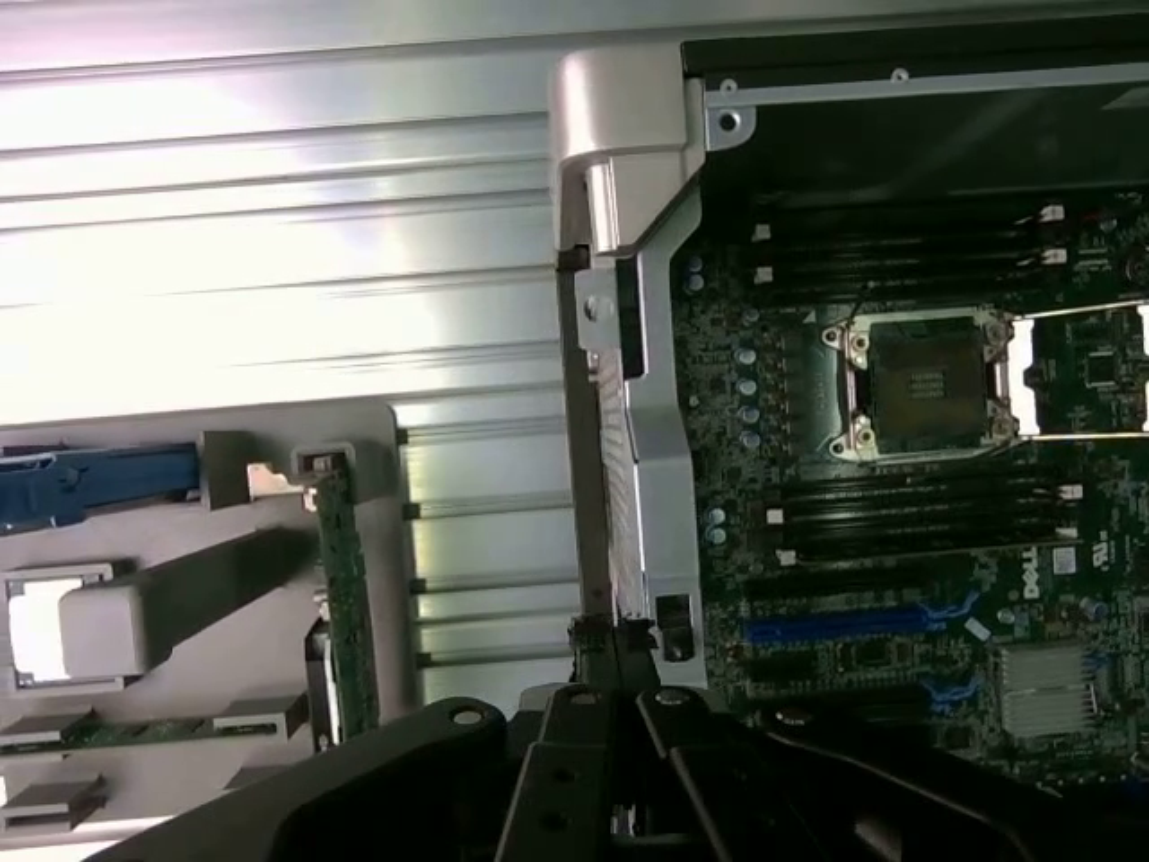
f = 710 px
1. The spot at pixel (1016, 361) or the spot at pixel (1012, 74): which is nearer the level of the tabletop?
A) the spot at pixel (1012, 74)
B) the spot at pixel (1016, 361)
B
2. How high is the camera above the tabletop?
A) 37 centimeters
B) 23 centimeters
A
